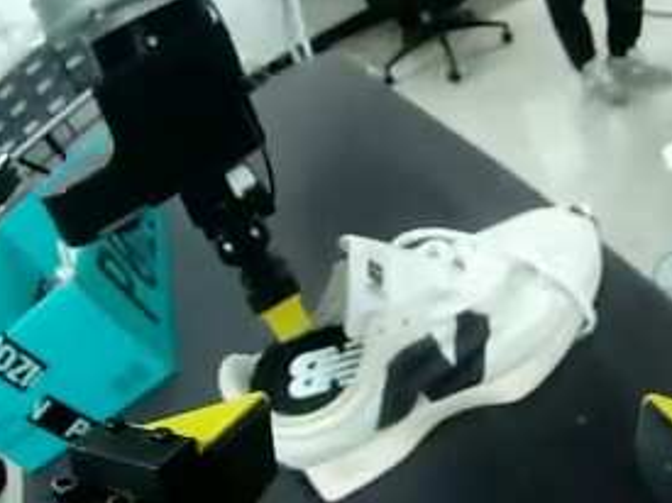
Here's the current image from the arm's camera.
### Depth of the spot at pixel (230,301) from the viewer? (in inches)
22.4

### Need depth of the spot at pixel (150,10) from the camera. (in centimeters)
19.2

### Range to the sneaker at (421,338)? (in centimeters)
30.6

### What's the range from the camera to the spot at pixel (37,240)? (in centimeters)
79.9

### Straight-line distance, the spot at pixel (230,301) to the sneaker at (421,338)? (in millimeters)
311

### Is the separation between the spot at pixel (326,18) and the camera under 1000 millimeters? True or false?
False

